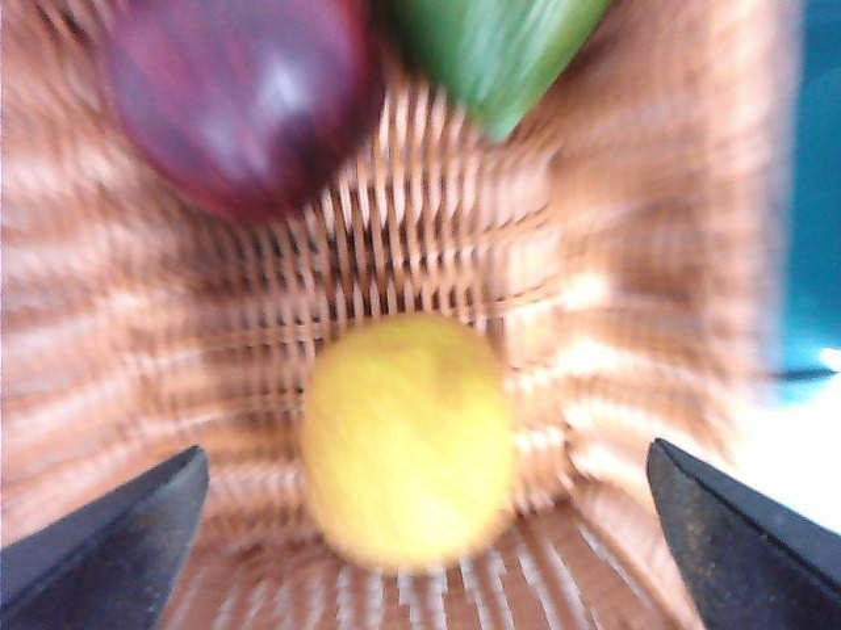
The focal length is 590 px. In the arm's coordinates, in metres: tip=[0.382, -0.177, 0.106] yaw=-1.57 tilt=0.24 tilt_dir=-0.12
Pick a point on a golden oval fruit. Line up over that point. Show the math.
Golden oval fruit: pixel (409, 440)
Spot straight below the gripper: (432, 432)
Offset right in the picture ≈ -0.006 m
Offset up in the picture ≈ -0.001 m
Picture right, in the arm's axes = (cos(yaw), sin(yaw)) = (cos(-1.57), sin(-1.57)) = (0.001, -1.000)
Picture up, in the arm's axes = (-sin(yaw), cos(yaw)) = (1.000, 0.001)
Move = offset right × picture right + offset up × picture up = -0.006 × (0.001, -1.000) + (-0.001) × (1.000, 0.001) = (-0.001, 0.006) m
Target = tip + move = (0.382, -0.177) + (-0.001, 0.006) = (0.381, -0.171) m
Distance to move = √((-0.001)² + 0.006²) = 0.006 m
Lined up before the move (within 0.02 m)? 0.006 < 0.02, so yes
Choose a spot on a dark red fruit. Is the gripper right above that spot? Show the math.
Dark red fruit: pixel (243, 99)
Spot straight below the gripper: (432, 432)
Offset right in the picture ≈ -0.036 m
Offset up in the picture ≈ 0.072 m
Picture right, in the arm's axes = (cos(yaw), sin(yaw)) = (cos(-1.57), sin(-1.57)) = (0.001, -1.000)
Picture up, in the arm's axes = (-sin(yaw), cos(yaw)) = (1.000, 0.001)
Move = offset right × picture right + offset up × picture up = -0.036 × (0.001, -1.000) + 0.072 × (1.000, 0.001) = (0.072, 0.036) m
Target = tip + move = (0.382, -0.177) + (0.072, 0.036) = (0.454, -0.141) m
Distance to move = √(0.072² + 0.036²) = 0.080 m
Lined up (within 0.02 m)? 0.080 ≥ 0.02, so no
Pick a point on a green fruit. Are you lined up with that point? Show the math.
Green fruit: pixel (493, 45)
Spot straight below the gripper: (432, 432)
Offset right in the picture ≈ 0.012 m
Offset up in the picture ≈ 0.085 m
Picture right, in the arm's axes = (cos(yaw), sin(yaw)) = (cos(-1.57), sin(-1.57)) = (0.001, -1.000)
Picture up, in the arm's axes = (-sin(yaw), cos(yaw)) = (1.000, 0.001)
Move = offset right × picture right + offset up × picture up = 0.012 × (0.001, -1.000) + 0.085 × (1.000, 0.001) = (0.085, -0.012) m
Target = tip + move = (0.382, -0.177) + (0.085, -0.012) = (0.467, -0.189) m
Distance to move = √(0.085² + (-0.012)²) = 0.086 m
Lined up (within 0.02 m)? 0.086 ≥ 0.02, so no
